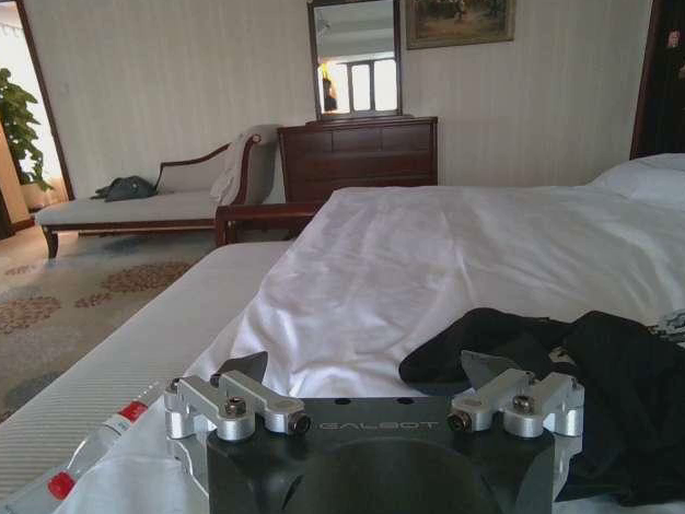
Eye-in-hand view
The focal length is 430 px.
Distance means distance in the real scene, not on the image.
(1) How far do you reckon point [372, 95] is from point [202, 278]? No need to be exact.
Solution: About 2.5 m, straight-line.
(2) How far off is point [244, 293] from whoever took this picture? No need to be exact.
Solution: That's 1.3 m.
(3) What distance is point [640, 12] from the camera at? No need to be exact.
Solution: It's about 3.1 m away.
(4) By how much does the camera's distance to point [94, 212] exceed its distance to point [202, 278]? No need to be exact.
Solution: Just about 1.8 m.
